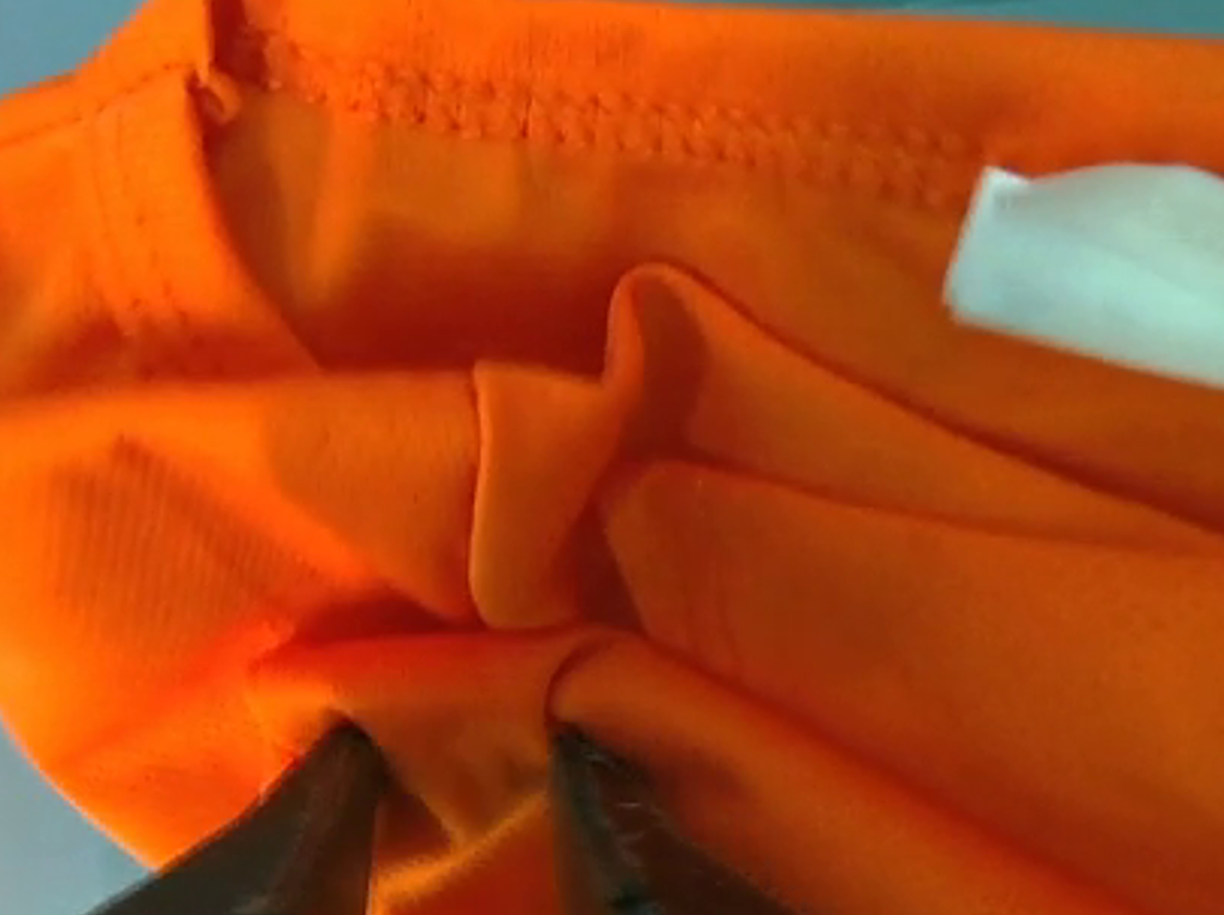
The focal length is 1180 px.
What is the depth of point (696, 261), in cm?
10.6
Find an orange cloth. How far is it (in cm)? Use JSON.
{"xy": [451, 366], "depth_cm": 12.1}
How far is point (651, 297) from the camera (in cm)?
10.8
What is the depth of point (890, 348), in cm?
10.1
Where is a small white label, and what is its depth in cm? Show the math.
Location: (1149, 267)
Edges: (1167, 376), (1220, 178)
Size in the image = √((1220 − 1167)² + (376 − 178)²) = 205 px
Actual size ≈ 1.4 cm
Depth = focal length × actual size ÷ size in the image = 1180 × 1.4 ÷ 205 = 8.1 cm
